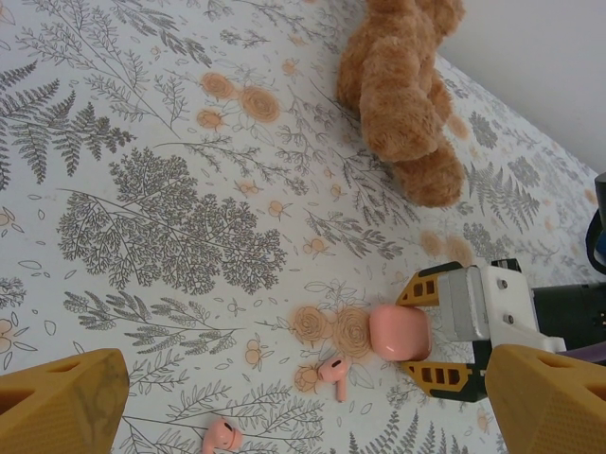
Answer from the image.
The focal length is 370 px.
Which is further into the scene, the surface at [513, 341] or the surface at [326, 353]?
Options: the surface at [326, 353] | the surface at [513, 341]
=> the surface at [326, 353]
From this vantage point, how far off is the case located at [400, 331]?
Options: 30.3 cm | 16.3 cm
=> 30.3 cm
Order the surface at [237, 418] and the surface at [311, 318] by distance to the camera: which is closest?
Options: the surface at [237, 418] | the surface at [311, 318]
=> the surface at [237, 418]
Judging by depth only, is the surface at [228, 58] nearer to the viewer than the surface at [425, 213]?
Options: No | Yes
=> Yes
